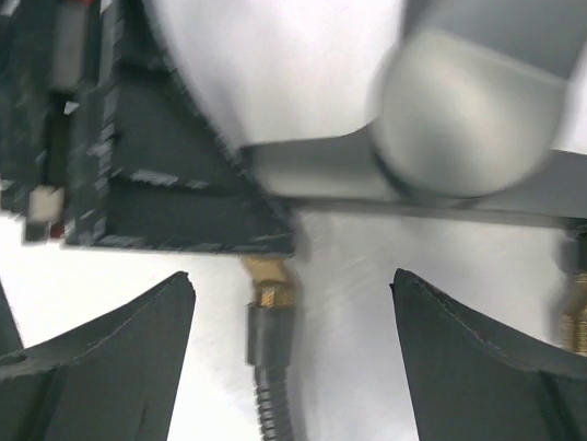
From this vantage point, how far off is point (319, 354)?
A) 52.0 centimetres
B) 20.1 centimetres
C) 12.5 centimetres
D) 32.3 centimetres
B
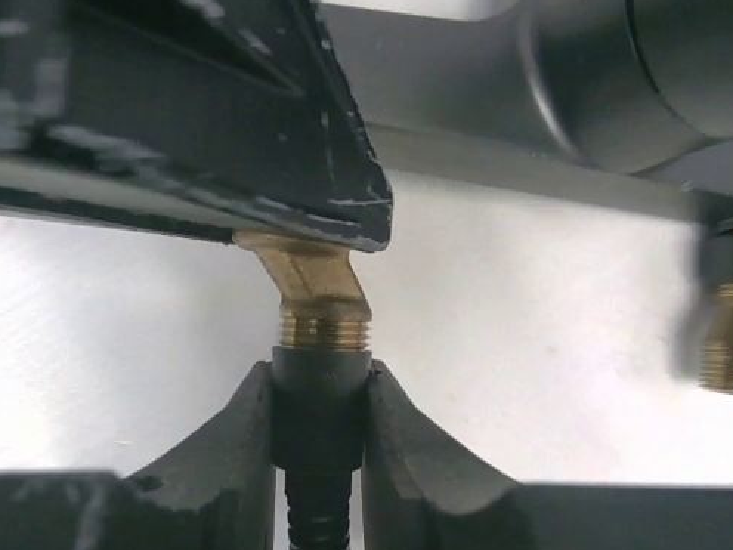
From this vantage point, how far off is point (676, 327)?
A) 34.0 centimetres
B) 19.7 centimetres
B
